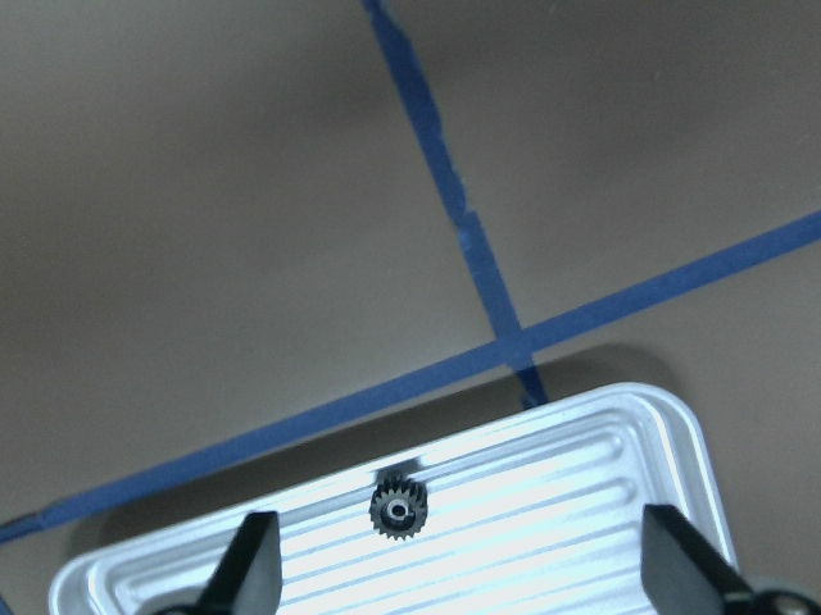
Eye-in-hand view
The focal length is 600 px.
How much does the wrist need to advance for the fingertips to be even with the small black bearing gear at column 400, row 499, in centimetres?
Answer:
Looks like 5.8 centimetres.
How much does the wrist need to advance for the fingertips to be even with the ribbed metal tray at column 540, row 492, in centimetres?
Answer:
Looks like 6.8 centimetres.
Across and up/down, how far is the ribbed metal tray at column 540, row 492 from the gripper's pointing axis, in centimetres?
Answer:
The gripper should go 3.7 centimetres to the right and 2.1 centimetres down.
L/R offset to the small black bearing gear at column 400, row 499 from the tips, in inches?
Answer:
It comes to 0.6 inches to the left.
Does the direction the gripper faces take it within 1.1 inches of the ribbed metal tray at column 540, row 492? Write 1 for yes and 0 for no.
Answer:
0
